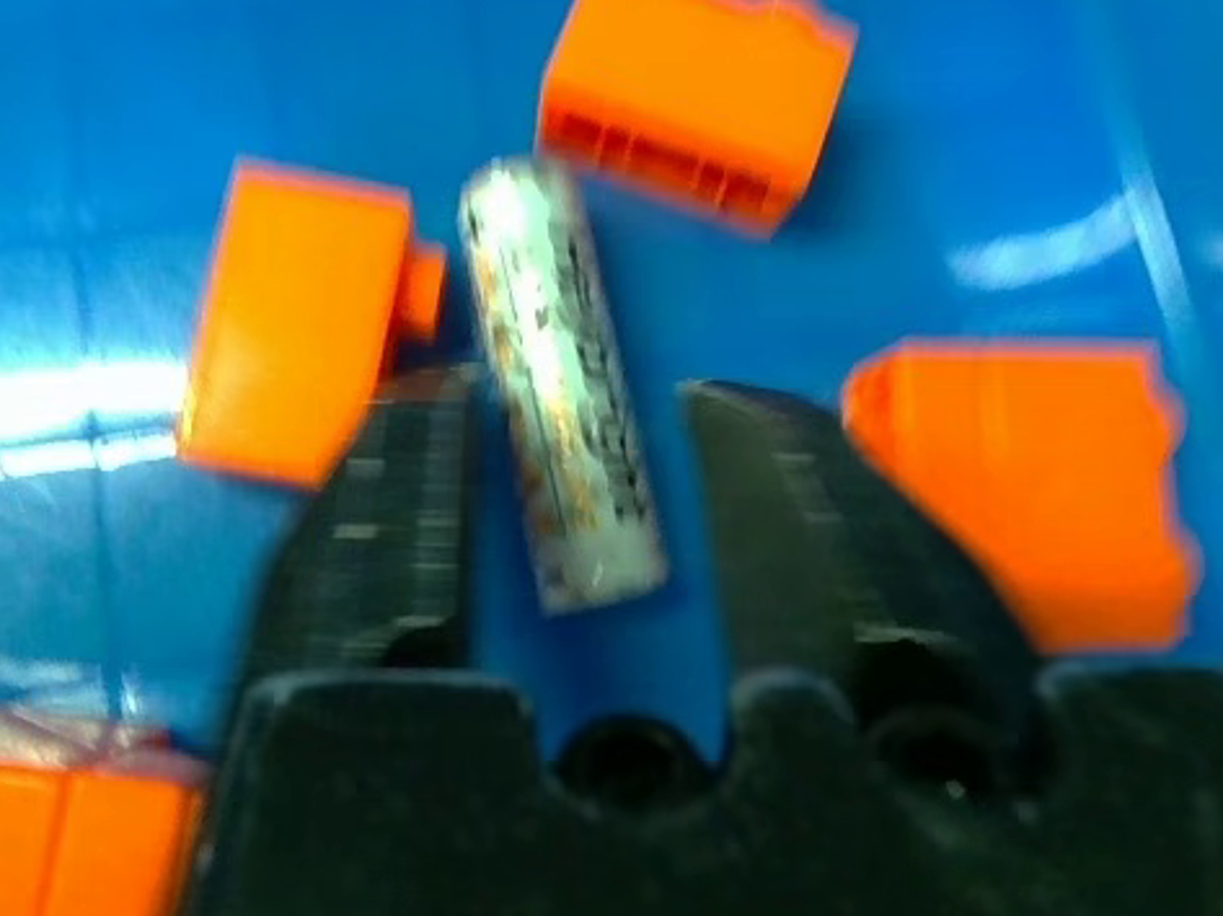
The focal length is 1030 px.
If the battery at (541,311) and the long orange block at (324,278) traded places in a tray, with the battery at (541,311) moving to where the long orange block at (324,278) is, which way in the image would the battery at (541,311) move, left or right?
Left.

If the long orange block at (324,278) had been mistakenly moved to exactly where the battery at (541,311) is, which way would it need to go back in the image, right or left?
Left.

